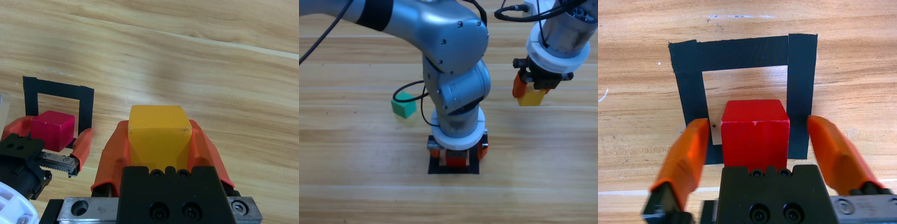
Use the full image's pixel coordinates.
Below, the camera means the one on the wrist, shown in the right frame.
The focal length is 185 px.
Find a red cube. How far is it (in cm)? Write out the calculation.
Location: (755, 133)
Opposite edges: (721, 137), (789, 134)
Size in the image = sqrt((789 - 721)^2 + (137 - 134)^2) = 68 px
Physical size ≈ 4.0 cm
Distance from the camera = focal length * physical size / size in the image = 185 * 4.0 / 68 = 10.9 cm
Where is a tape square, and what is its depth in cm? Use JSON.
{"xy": [743, 52], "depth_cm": 12.9}
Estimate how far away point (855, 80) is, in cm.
13.6
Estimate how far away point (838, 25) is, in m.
0.12
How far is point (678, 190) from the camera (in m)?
0.09
